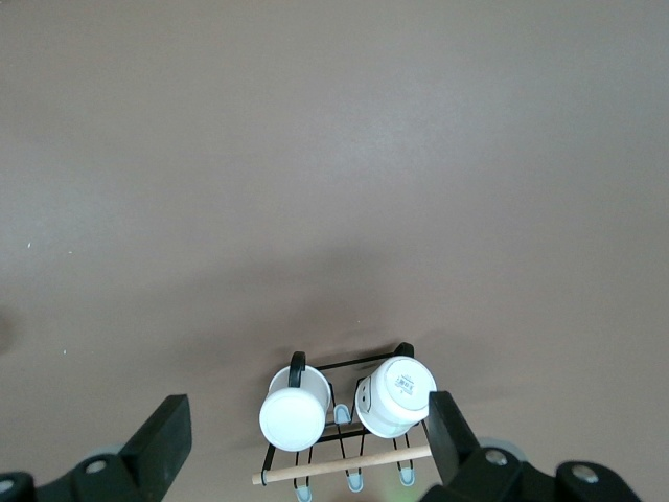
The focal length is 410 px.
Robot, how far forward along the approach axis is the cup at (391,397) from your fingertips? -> 0.336 m
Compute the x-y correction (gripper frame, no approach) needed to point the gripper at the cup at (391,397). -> Right by 0.084 m, then down by 0.167 m
